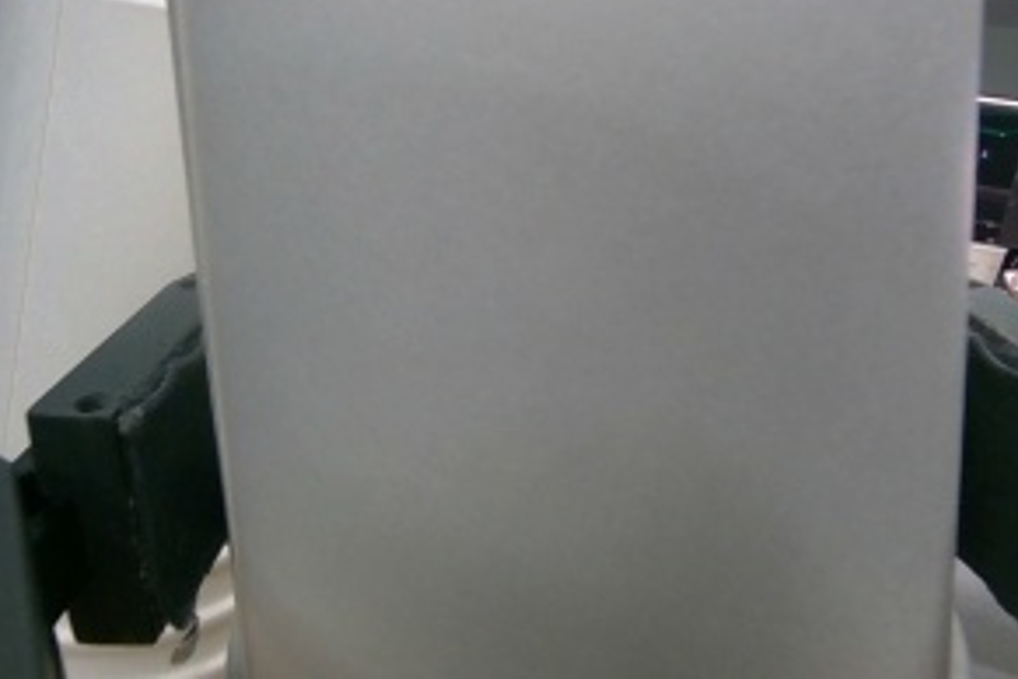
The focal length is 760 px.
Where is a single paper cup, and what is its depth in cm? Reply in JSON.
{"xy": [589, 260], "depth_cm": 5.3}
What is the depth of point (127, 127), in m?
0.14
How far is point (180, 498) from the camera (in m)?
0.07
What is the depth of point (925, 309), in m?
0.06
